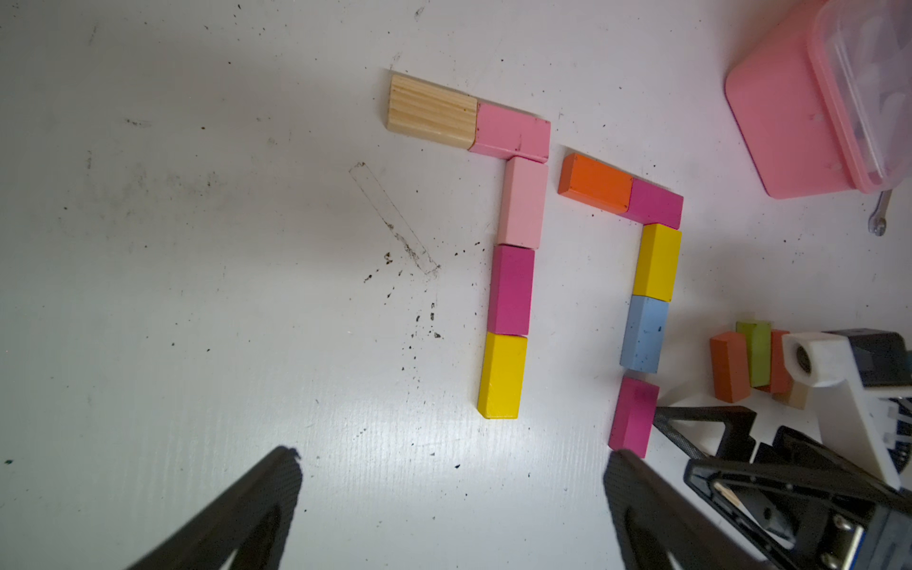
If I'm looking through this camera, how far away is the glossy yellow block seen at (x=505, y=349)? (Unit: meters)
0.233
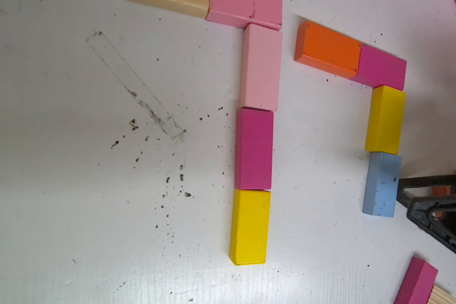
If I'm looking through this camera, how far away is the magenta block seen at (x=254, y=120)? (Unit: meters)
0.213
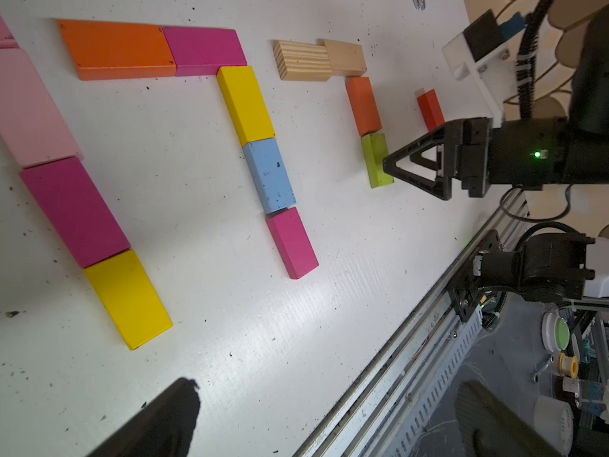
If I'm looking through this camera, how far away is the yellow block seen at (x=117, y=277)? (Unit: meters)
0.176
